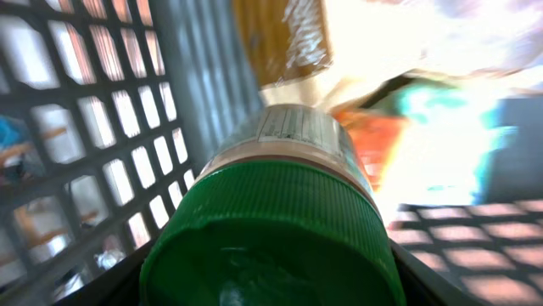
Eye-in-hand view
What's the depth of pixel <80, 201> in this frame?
around 13.5cm
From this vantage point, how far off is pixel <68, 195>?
around 13.0cm
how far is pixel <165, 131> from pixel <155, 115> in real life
around 1.5cm
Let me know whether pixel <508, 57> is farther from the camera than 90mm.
yes
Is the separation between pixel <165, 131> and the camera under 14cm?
no
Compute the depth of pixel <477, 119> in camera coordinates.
around 16.7cm
